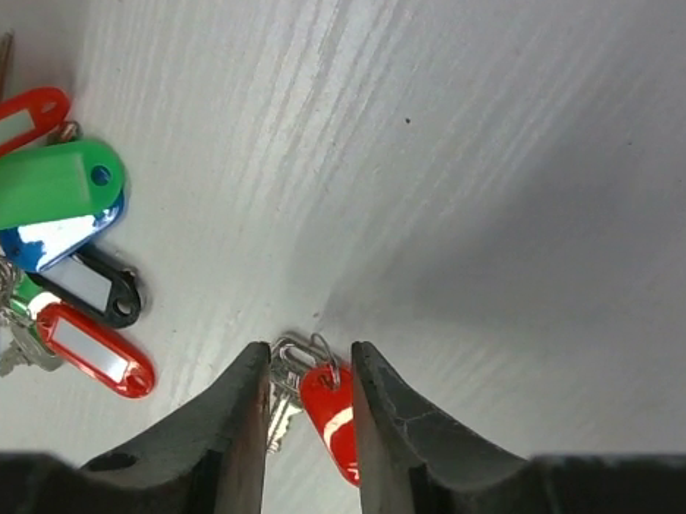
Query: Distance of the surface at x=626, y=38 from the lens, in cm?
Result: 11.8 cm.
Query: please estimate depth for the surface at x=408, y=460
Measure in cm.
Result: 7.3 cm.
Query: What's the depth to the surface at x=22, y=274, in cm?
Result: 19.6 cm.
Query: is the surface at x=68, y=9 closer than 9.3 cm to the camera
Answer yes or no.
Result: No.
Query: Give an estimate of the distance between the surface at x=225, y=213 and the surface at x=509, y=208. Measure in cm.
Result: 7.8 cm.
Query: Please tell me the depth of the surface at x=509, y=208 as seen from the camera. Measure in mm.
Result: 138 mm.
